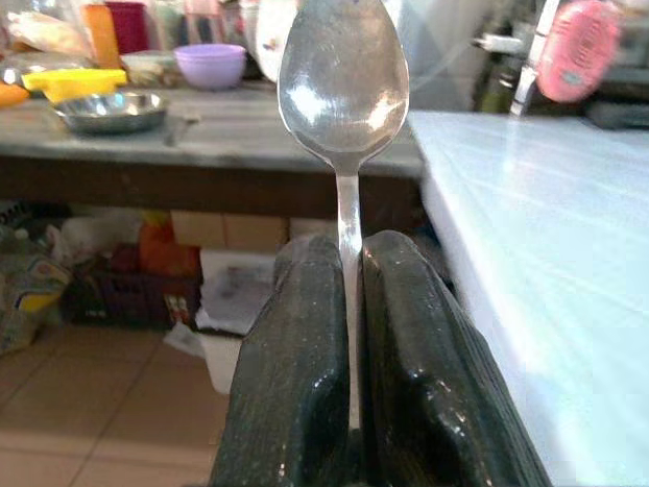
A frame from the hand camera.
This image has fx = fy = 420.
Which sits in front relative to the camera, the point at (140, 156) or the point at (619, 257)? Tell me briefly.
The point at (619, 257), by the look of it.
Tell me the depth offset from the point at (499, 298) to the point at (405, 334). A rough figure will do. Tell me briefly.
That's about -192 mm.
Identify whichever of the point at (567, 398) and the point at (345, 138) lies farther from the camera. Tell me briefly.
The point at (567, 398), by depth.
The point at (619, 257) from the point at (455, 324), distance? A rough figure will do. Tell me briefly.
About 307 mm apart.
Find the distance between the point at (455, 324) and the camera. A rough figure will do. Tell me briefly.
Roughly 64 mm.
